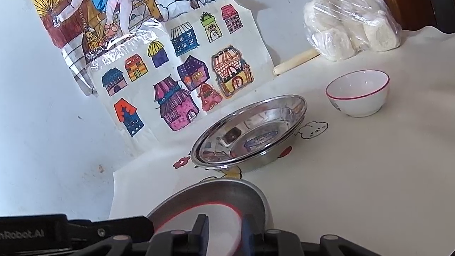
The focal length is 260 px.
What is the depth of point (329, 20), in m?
0.454
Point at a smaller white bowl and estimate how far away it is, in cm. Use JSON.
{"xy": [371, 84], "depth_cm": 29.8}
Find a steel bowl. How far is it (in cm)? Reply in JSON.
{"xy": [250, 138], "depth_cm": 37.0}
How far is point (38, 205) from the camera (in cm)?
51.0
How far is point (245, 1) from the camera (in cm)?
51.0
